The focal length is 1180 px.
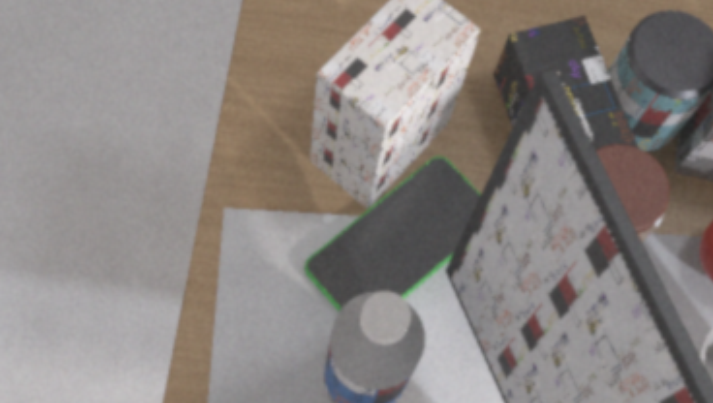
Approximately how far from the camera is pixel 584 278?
56.8 cm

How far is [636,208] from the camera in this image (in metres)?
0.81

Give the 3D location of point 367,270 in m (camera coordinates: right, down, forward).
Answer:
(0.008, 0.053, 0.909)

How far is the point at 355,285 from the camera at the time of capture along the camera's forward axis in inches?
35.60

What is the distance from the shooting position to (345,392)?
0.81 m

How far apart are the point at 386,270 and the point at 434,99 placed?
0.466 feet

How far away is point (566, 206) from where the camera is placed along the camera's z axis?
0.56 meters

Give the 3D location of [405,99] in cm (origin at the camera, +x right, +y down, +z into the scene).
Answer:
(3.3, -6.8, 79.4)

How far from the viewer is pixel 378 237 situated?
91.9 cm

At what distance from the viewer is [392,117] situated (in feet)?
2.59

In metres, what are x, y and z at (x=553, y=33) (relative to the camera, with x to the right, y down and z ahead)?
(0.153, -0.130, 0.919)

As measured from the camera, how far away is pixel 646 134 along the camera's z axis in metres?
0.93

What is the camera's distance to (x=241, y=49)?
3.210 feet
